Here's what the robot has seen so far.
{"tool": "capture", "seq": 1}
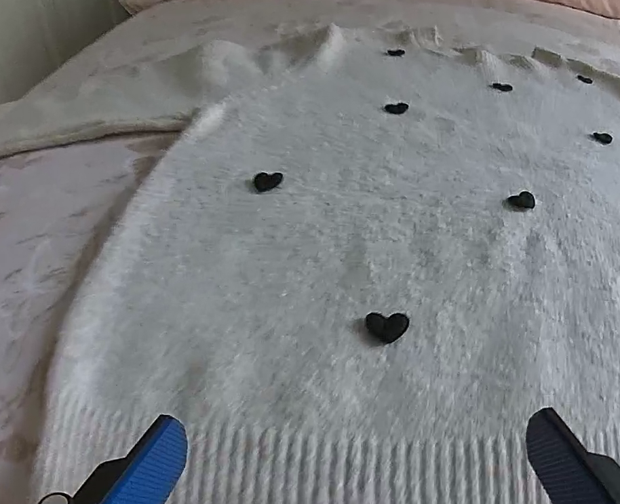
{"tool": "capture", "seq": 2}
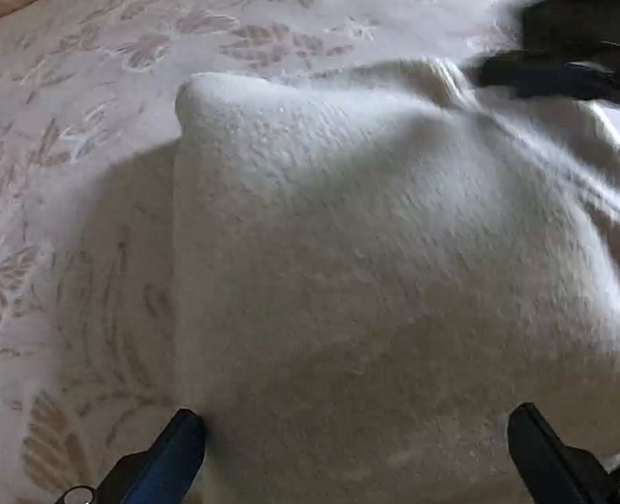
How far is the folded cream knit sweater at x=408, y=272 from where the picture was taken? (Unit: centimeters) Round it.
13 centimeters.

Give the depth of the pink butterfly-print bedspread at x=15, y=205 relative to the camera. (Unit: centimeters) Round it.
26 centimeters.

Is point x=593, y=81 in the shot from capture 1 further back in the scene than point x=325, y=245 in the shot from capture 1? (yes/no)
Yes.

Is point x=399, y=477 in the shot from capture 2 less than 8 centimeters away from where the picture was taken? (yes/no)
No.

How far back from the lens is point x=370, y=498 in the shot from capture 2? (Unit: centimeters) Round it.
11 centimeters.

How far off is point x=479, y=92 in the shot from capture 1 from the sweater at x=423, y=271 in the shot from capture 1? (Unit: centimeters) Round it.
22 centimeters.

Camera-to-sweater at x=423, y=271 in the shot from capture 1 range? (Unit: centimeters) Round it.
19 centimeters.

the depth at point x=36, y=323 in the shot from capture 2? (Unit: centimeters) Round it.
20 centimeters.

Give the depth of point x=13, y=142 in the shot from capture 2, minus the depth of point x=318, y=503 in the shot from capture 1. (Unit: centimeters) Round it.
19 centimeters.

